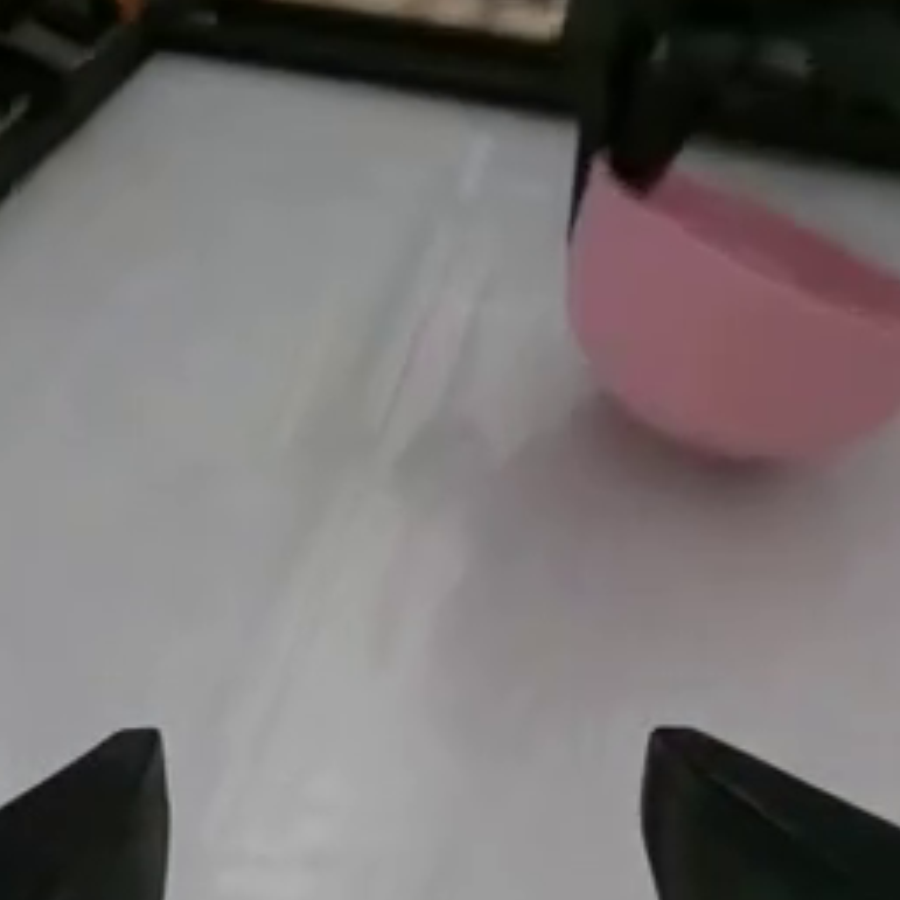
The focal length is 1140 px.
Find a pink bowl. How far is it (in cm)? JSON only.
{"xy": [761, 344], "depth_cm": 36.3}
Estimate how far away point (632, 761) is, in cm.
35.0
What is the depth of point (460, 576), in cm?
40.1
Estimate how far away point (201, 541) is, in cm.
41.1
